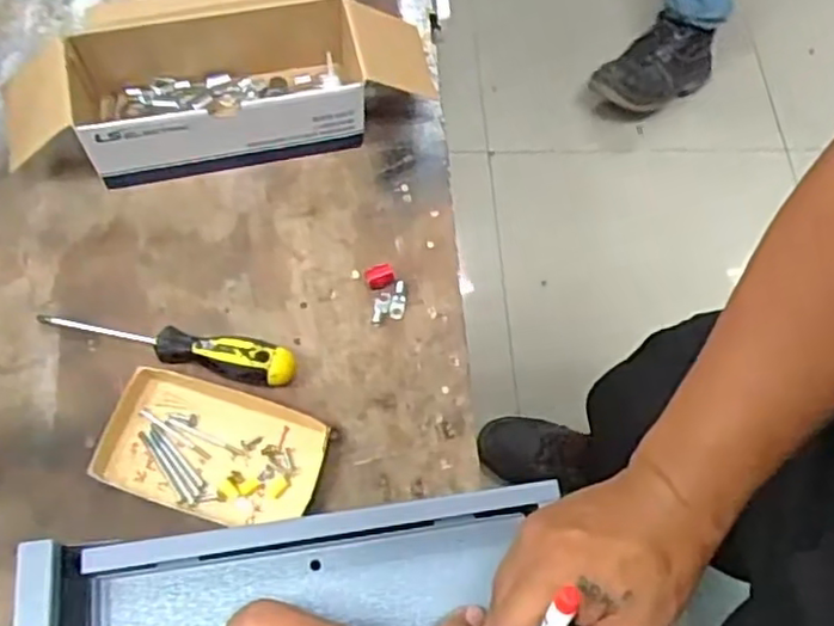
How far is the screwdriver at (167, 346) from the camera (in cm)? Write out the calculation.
Opposite edges: (38, 315), (294, 379)
True size parallel to the image plane ≈ 19.7 cm
Size in pixels = √((294 − 38)² + (379 − 315)²) = 264 px
Focal length ≈ 780 px
Depth = focal length × true size ÷ size in pixels = 780 × 19.7 ÷ 264 = 58.2 cm
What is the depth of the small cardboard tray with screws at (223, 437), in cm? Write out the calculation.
Opposite edges: (108, 420), (315, 488)
True size parallel to the image plane ≈ 15.6 cm
Size in pixels = √((315 − 108)² + (488 − 420)²) = 218 px
Depth = focal length × true size ÷ size in pixels = 780 × 15.6 ÷ 218 = 55.8 cm
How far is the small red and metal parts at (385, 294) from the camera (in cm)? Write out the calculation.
Opposite edges: (382, 263), (391, 319)
True size parallel to the image plane ≈ 4.5 cm
Size in pixels = √((391 − 382)² + (319 − 263)²) = 57 px
Depth = focal length × true size ÷ size in pixels = 780 × 4.5 ÷ 57 = 61.6 cm
